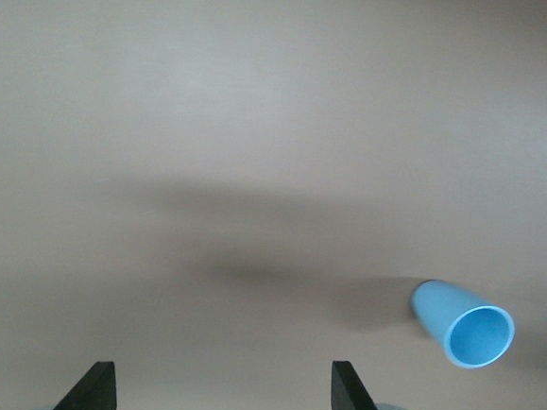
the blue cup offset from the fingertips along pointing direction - 25.0 cm
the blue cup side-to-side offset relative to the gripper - Right: 27.2 cm
